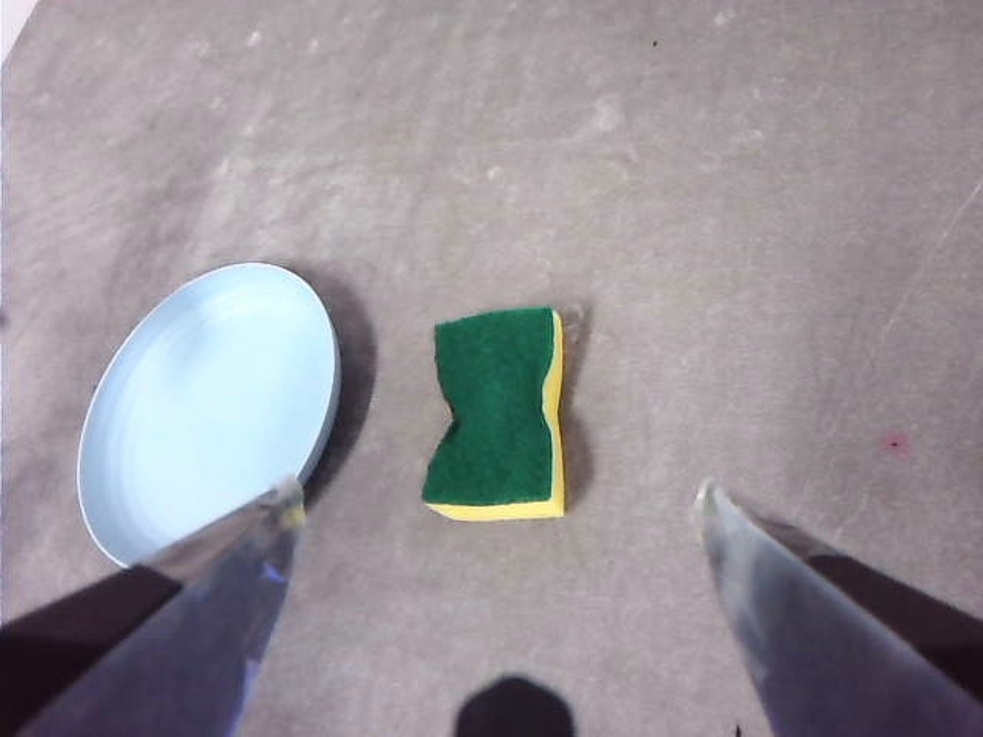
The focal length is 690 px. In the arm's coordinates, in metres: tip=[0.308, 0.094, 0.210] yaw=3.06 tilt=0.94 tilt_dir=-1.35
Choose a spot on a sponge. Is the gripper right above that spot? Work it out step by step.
Sponge: at (496, 464)
Spot straight below the gripper: (674, 639)
Error right in the picture ≈ -0.068 m
Error up in the picture ≈ 0.075 m
Picture right, in the arm's axes = (cos(yaw), sin(yaw)) = (cos(3.06), sin(3.06)) = (-0.997, 0.082)
Picture up, in the arm's axes = (-sin(yaw), cos(yaw)) = (-0.082, -0.997)
Move = error right × picture right + error up × picture up = -0.068 × (-0.997, 0.082) + 0.075 × (-0.082, -0.997) = (0.062, -0.080) m
New position = tip + move = (0.308, 0.094) + (0.062, -0.080) = (0.370, 0.014) m
Length of the move = √(0.062² + (-0.080)²) = 0.101 m
Lined up (within 0.02 m)? 0.101 ≥ 0.02, so no
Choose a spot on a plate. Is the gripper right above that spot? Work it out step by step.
Plate: at (212, 406)
Spot straight below the gripper: (674, 639)
Error right in the picture ≈ -0.280 m
Error up in the picture ≈ 0.154 m
Picture right, in the arm's axes = (cos(yaw), sin(yaw)) = (cos(3.06), sin(3.06)) = (-0.997, 0.082)
Picture up, in the arm's axes = (-sin(yaw), cos(yaw)) = (-0.082, -0.997)
Move = error right × picture right + error up × picture up = -0.280 × (-0.997, 0.082) + 0.154 × (-0.082, -0.997) = (0.267, -0.176) m
New position = tip + move = (0.308, 0.094) + (0.267, -0.176) = (0.575, -0.082) m
Length of the move = √(0.267² + (-0.176)²) = 0.320 m
Lined up (within 0.02 m)? 0.320 ≥ 0.02, so no
